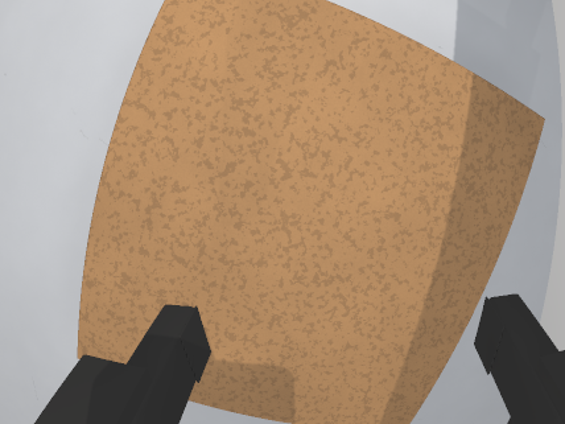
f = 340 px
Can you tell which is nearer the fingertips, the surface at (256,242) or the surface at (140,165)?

The surface at (256,242).

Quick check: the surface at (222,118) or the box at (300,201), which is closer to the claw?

The box.

